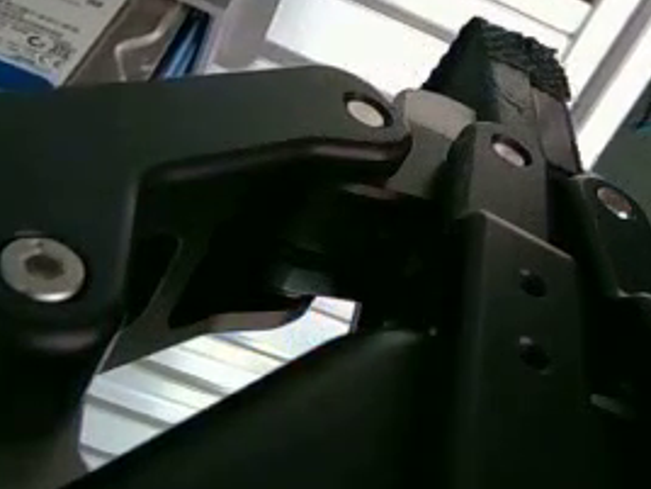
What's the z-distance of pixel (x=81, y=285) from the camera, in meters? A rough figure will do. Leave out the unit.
0.08
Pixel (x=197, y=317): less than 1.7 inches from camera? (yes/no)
No.
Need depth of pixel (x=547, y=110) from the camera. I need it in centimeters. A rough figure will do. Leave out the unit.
15
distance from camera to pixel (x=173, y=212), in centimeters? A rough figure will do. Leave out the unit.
9
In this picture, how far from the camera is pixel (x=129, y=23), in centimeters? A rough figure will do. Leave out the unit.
32
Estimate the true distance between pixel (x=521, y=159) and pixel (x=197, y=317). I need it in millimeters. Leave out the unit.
46
